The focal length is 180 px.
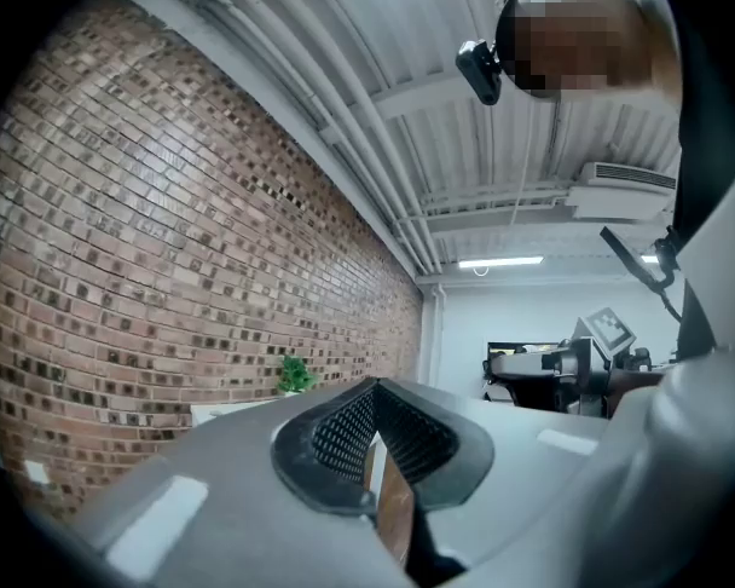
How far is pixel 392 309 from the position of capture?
2.407 meters

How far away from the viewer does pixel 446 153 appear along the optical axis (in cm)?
144.5

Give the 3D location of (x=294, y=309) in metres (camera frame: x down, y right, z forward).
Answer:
(0.092, -0.445, 1.067)

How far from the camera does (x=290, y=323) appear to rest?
1040 millimetres

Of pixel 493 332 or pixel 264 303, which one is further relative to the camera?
pixel 493 332

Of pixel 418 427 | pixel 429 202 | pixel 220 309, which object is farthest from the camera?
pixel 429 202

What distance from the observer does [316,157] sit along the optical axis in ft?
3.852

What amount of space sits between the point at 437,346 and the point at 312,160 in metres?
3.510

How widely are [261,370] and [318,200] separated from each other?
3.869 feet

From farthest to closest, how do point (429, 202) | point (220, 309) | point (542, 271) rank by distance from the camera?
point (542, 271) > point (429, 202) > point (220, 309)

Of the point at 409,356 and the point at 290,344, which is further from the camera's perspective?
the point at 409,356

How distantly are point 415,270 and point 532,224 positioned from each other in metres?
2.108

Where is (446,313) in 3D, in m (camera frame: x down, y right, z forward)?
(0.410, 1.619, 3.534)

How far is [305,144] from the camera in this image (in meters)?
1.066

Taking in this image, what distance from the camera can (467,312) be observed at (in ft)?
11.031

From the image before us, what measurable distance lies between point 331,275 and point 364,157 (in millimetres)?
1031

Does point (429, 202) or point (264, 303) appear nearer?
point (264, 303)

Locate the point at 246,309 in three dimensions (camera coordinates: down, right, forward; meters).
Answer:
(0.074, -0.597, 0.804)

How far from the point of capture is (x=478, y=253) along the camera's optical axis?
10.278 ft

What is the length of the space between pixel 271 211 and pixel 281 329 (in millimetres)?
675

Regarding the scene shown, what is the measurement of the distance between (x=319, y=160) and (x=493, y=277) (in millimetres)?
3016

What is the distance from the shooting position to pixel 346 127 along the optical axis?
1.050 metres

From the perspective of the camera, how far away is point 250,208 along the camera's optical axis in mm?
805
